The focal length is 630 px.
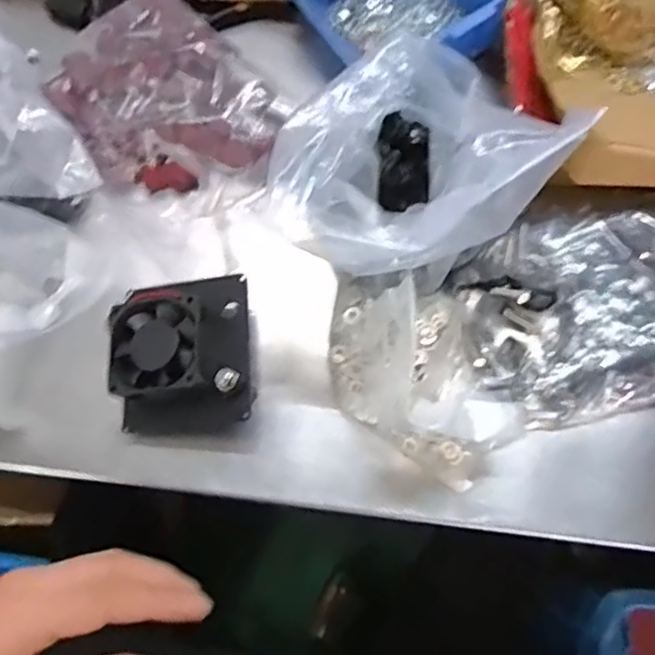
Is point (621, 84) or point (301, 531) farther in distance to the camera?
point (301, 531)

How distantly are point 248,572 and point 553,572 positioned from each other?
646 millimetres

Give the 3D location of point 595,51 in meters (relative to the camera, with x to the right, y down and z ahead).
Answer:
(0.210, -0.216, 0.494)

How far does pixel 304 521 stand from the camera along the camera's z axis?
1.18 meters

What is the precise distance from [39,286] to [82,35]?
0.21m

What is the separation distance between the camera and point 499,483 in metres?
0.41

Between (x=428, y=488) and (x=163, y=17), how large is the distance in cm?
39.5

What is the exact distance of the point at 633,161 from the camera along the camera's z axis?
0.41 metres

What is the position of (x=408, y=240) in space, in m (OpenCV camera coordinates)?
(0.043, -0.046, 0.334)

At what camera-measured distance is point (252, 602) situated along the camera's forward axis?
1.14 metres

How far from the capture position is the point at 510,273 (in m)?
0.43

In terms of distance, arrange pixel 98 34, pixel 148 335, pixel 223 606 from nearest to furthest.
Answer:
pixel 148 335
pixel 98 34
pixel 223 606

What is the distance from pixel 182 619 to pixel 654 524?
0.977 feet

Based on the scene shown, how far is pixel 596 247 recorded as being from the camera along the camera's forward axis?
42.5 centimetres

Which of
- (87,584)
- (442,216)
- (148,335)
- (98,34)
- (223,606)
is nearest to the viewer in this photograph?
(87,584)

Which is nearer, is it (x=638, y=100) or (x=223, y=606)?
(x=638, y=100)

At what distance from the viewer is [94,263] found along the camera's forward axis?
0.40 meters

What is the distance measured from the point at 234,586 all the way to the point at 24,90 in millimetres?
961

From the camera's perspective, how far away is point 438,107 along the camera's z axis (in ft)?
1.33

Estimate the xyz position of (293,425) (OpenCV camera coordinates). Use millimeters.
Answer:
(-23, 66, 428)

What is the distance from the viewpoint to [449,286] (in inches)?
17.22

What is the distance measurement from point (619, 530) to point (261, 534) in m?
0.82

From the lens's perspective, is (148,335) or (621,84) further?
(621,84)
